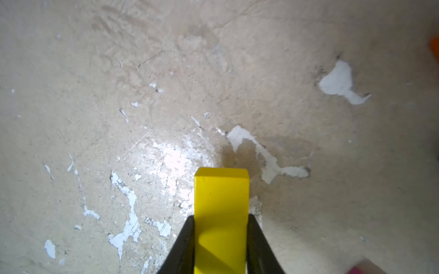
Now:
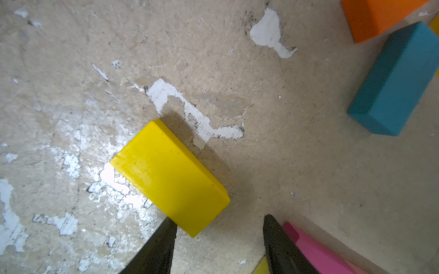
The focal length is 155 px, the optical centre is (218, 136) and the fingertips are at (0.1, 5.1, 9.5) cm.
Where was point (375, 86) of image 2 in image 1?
out of view
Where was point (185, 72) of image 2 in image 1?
[258, 120]
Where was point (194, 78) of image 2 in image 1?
[265, 124]
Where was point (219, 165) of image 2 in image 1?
[284, 200]
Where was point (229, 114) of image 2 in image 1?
[296, 155]
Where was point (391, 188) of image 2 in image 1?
out of view
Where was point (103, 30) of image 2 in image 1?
[200, 91]
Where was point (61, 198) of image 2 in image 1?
[162, 209]
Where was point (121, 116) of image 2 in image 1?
[207, 153]
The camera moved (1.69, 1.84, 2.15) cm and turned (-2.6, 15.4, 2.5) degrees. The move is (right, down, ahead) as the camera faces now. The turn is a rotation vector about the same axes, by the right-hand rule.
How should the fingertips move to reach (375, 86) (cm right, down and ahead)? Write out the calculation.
In image 1: out of view, so can't triangulate
Depth by eye ~ 9.7 cm
Right of the camera ~ 9.9 cm
Down from the camera ~ -2.9 cm
Offset = (right, down, depth) - fingertips = (9.9, -2.9, 9.7) - (0.1, 5.1, 9.5) = (9.8, -8.0, 0.2) cm
Would closing now pinch that exact spot? no
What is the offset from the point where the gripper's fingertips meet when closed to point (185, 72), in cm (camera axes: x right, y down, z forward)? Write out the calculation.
In image 1: (258, 120)
Lens distortion: small, but non-square pixels can throw off triangulation
Depth by eye ~ 9.0 cm
Right of the camera ~ -1.9 cm
Down from the camera ~ -3.4 cm
Offset = (right, down, depth) - fingertips = (-1.9, -3.4, 9.0) - (0.1, 5.1, 9.5) = (-2.0, -8.5, -0.5) cm
Would closing now pinch that exact spot? no
